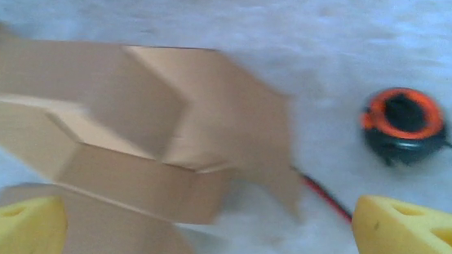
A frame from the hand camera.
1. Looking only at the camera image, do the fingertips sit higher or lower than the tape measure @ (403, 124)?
lower
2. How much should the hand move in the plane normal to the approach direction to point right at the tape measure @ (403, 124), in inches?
5.5 in right, 1.9 in down
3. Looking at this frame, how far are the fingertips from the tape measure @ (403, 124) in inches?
7.7 in
